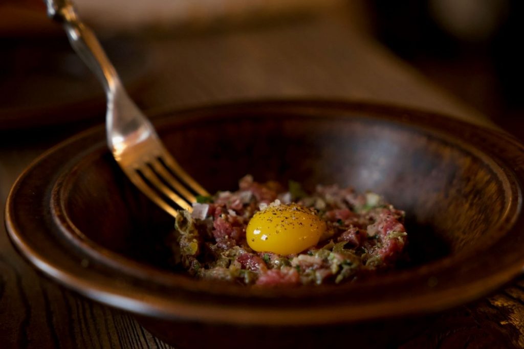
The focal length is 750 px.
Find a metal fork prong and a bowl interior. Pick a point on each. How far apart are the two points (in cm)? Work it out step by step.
Metal fork prong: pixel (150, 192), depth ≈ 36.0 cm
Bowl interior: pixel (309, 159), depth ≈ 38.9 cm
Difference in the image plane ≈ 8.0 cm
Depth difference = 38.9 - 36.0 = 2.9 cm
Total distance = √(difference in the image plane² + depth difference²) = √(8.0² + 2.9²) = 8.5 cm
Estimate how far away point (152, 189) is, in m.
0.363
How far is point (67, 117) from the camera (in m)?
0.442
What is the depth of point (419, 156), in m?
0.359
